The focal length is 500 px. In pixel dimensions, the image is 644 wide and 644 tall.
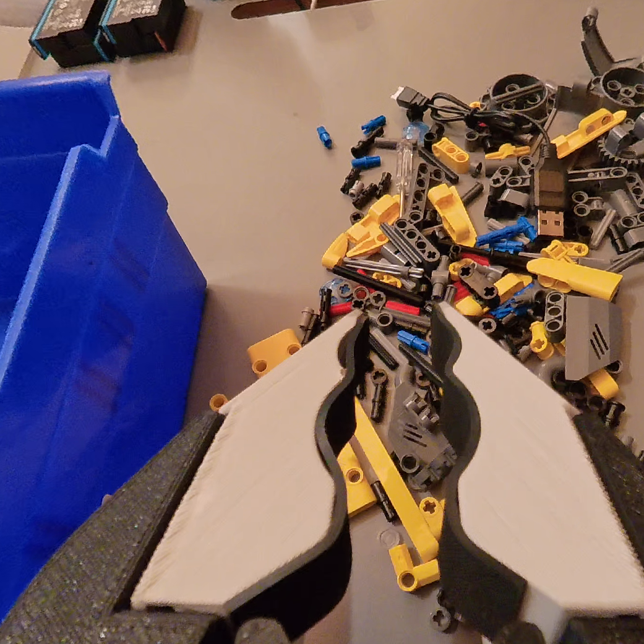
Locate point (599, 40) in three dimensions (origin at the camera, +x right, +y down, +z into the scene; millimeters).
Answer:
(152, -151, 266)

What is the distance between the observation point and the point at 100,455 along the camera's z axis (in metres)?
0.167

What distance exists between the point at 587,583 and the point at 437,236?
0.199m

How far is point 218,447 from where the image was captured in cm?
8.9

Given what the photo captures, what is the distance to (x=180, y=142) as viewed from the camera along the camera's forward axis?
33.2 centimetres

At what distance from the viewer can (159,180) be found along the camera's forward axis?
0.318 metres

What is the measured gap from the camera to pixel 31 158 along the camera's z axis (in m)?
0.214

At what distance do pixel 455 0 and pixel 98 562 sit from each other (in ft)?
1.277

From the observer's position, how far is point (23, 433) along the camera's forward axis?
13.5cm

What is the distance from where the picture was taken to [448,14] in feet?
1.114

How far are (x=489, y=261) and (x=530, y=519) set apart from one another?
173 mm

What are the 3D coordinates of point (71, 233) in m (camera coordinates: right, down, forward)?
(-0.070, -0.024, 0.159)

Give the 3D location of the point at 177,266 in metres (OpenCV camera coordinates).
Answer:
(-0.060, -0.022, 0.233)

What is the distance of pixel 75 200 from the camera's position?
0.162 meters

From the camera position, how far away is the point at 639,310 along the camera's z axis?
0.201 meters
